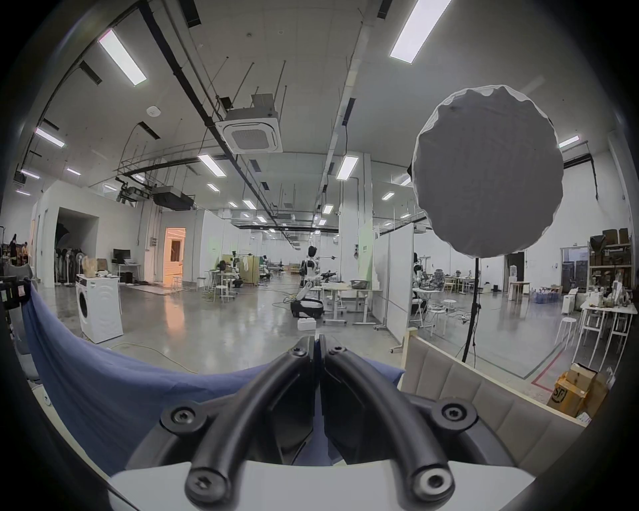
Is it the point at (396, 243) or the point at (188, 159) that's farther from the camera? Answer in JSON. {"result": "point at (188, 159)"}
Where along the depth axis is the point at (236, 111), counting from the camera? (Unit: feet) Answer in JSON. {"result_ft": 7.6}
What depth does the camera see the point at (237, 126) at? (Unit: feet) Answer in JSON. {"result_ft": 7.8}
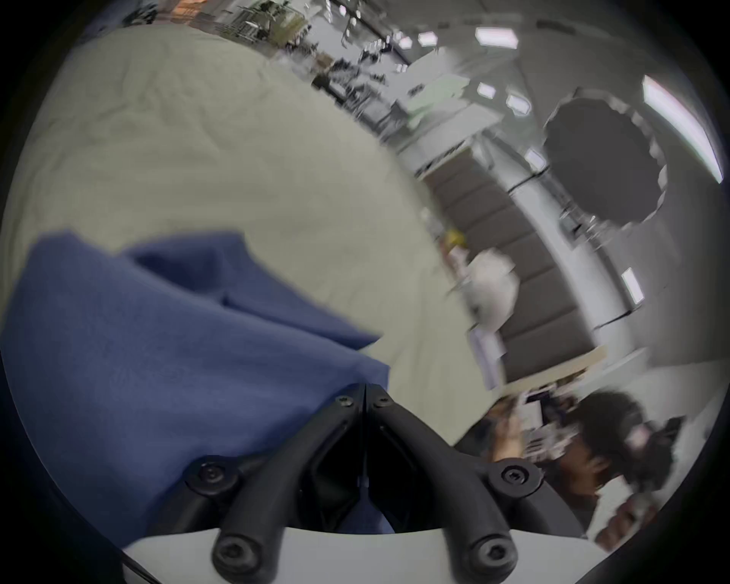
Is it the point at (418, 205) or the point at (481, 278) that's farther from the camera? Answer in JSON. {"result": "point at (418, 205)"}
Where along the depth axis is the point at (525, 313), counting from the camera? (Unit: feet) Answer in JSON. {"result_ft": 2.0}
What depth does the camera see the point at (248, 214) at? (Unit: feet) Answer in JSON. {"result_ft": 0.5}
